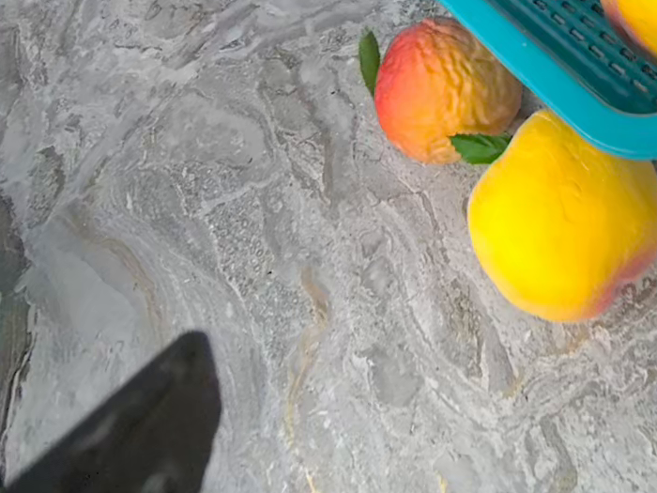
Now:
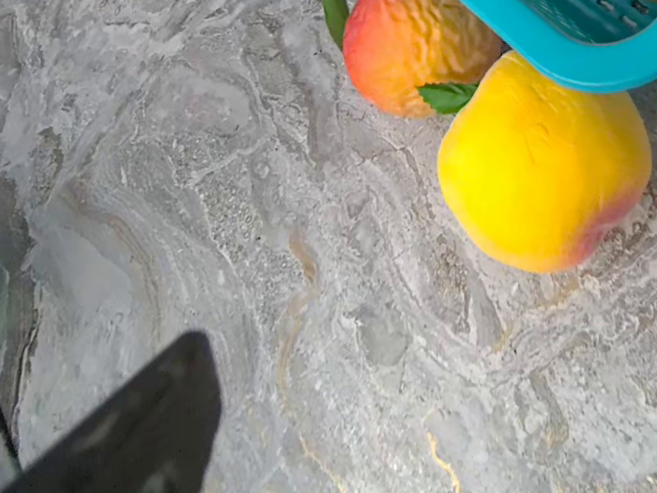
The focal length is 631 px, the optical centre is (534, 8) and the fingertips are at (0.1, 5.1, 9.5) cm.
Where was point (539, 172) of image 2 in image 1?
[571, 227]
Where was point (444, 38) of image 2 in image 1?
[474, 91]
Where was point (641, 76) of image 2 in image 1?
out of view
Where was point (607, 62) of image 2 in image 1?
[644, 132]
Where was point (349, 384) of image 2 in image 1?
[359, 423]
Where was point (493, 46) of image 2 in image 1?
[516, 101]
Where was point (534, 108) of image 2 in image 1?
[567, 166]
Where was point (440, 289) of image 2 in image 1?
[453, 333]
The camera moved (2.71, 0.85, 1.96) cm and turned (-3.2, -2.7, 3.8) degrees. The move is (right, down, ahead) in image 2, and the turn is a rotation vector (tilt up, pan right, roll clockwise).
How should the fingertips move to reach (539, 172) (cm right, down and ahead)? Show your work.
Same point in image 1: (571, 227)
Lens distortion: small
Without the rotation = (571, 227) rotated by (3.2, 2.7, -3.8) degrees = (613, 185)
Parallax in x = 613 - 539 = 74 px
Pixels from centre = 613 - 534 = 79 px
Depth = (focal length × move right - pixels from centre × move ahead) / parallax = (631 × 2.71 - 79 × 1.96) / 74 = (1710.01 - 154.84) / 74 = 1555.17 / 74 = 21.0 cm
Right of the camera ≈ 0.2 cm
Down from the camera ≈ 5.1 cm
From the fingertips = (right, down, depth) - fingertips = (0.2, 5.1, 21.0) - (0.1, 5.1, 9.5) = (0.1, 0.0, 11.5) cm
Would the fingertips close on that exact spot? no
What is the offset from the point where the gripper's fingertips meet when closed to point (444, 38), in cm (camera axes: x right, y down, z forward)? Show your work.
Same point in image 1: (474, 91)
Lens distortion: small
Without the rotation = (474, 91) rotated by (3.2, 2.7, -3.8) degrees = (509, 58)
Parallax in x = 509 - 444 = 65 px
Pixels from centre = 509 - 534 = -25 px
Depth = (focal length × move right - pixels from centre × move ahead) / parallax = (631 × 2.71 - (-25) × 1.96) / 65 = (1710.01 - (-49)) / 65 = 1759.01 / 65 = 27.1 cm
Right of the camera = (x - centre x) × depth / focal length = (444 - 534) × 27.1 / 631 = -3.9 cm
Down from the camera = (y - centre y) × depth / focal length = (38 - 8) × 27.1 / 631 = 1.3 cm
From the fingertips = (right, down, depth) - fingertips = (-3.9, 1.3, 27.1) - (0.1, 5.1, 9.5) = (-4.0, -3.8, 17.6) cm
Would the fingertips close on that exact spot? no
